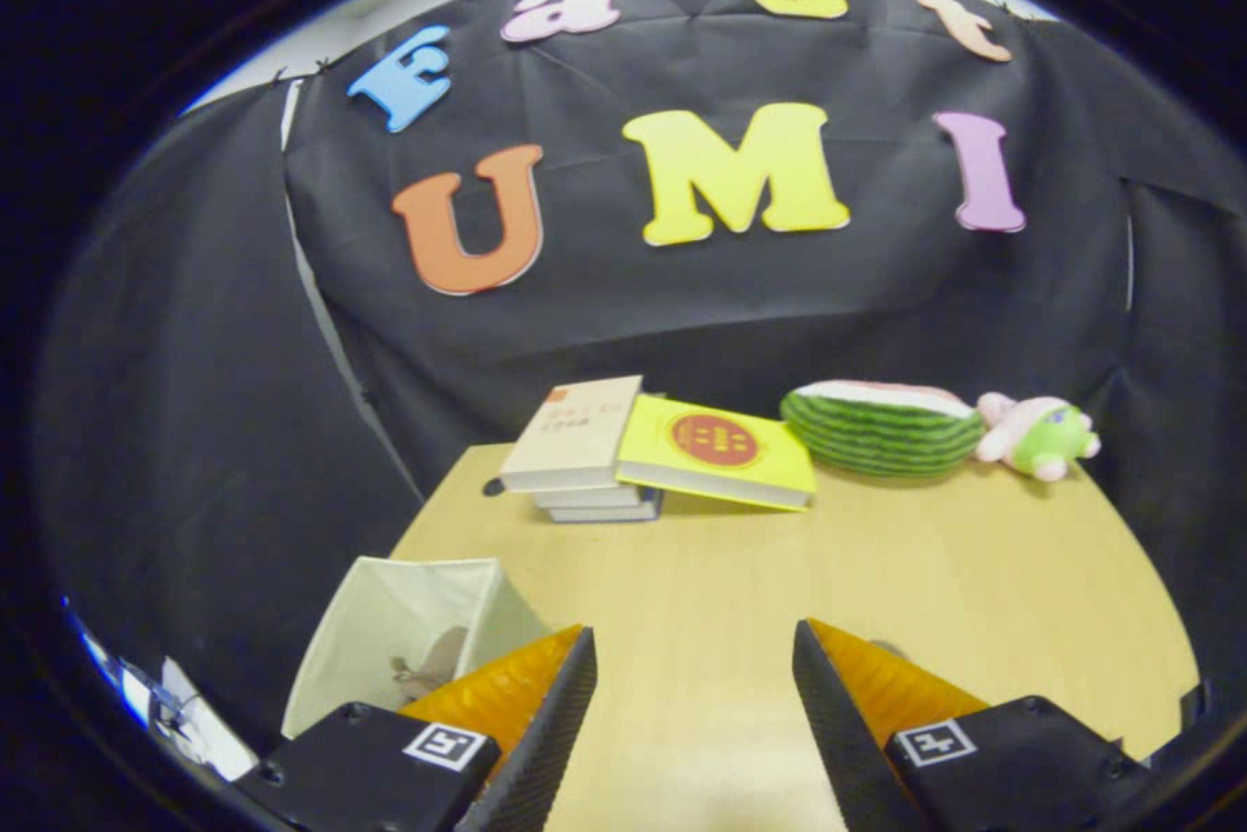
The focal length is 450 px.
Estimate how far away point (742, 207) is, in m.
0.638
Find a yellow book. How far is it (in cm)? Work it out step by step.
Position in the image: (717, 454)
Opposite edges: (623, 436), (813, 473)
Size in the image = sqrt((813 - 623)^2 + (473 - 436)^2) = 194 px
Actual size ≈ 26.8 cm
Distance from the camera = focal length * actual size / size in the image = 450 * 26.8 / 194 = 62.2 cm
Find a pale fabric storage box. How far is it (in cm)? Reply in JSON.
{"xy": [402, 625], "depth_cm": 38.8}
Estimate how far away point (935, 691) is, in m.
0.085
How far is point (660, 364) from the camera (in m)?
0.815
